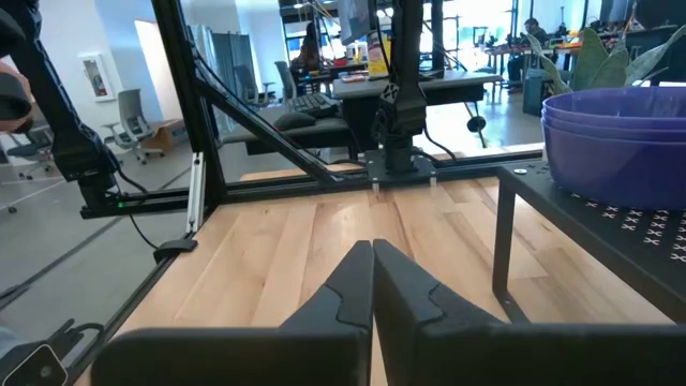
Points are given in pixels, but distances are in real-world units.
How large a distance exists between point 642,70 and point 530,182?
350 millimetres

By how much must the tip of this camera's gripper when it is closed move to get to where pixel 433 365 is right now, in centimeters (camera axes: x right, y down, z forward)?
(0.5, 0.9, -5.2)

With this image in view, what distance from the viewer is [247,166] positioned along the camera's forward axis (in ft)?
3.15

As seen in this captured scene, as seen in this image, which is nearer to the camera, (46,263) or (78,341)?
(78,341)

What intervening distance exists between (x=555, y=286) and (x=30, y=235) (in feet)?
12.48

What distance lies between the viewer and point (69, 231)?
2863 millimetres

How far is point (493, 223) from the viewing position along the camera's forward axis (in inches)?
19.39

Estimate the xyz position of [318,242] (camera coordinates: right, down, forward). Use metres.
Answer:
(-0.031, 0.068, 0.497)

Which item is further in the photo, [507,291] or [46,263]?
[46,263]

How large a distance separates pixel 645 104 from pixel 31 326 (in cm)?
232.8

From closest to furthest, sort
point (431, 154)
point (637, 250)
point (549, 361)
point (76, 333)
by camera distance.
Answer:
point (549, 361), point (637, 250), point (76, 333), point (431, 154)

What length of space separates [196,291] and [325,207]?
25.8 cm

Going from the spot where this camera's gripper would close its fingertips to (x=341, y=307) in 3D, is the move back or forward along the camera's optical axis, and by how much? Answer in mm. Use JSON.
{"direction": "back", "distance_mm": 45}

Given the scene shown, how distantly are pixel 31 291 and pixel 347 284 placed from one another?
8.774ft

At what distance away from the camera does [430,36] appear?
128.8cm

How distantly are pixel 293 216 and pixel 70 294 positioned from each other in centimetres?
198.1

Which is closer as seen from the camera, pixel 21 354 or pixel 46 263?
pixel 21 354

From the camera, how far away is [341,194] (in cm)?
65.4

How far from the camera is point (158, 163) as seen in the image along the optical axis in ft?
13.98

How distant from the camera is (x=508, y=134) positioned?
12.163 ft

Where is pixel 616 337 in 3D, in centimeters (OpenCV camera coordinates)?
(2.8, 1.4, 3.5)

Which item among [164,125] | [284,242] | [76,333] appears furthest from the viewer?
[164,125]

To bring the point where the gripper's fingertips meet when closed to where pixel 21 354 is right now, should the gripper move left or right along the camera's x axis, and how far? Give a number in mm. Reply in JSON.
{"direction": "left", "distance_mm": 266}

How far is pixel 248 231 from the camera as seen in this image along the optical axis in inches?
22.07

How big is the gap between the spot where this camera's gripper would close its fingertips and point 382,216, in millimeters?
448

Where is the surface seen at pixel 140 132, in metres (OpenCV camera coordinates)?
(-2.461, -0.774, 4.244)

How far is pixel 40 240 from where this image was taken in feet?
9.01
